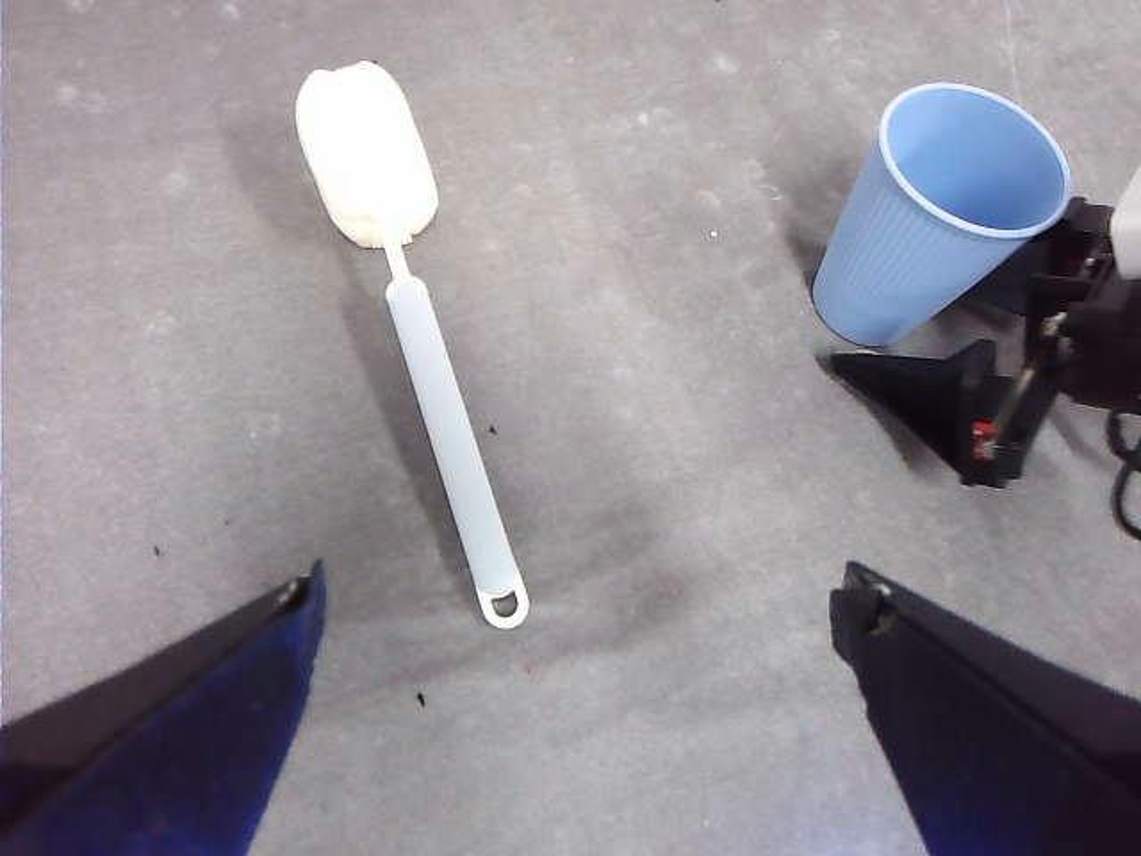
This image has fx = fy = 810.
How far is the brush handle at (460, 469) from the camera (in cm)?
36.9
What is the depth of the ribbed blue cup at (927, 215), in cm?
34.2
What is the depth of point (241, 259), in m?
0.399
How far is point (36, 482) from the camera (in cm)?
33.7
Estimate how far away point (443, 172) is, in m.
0.442
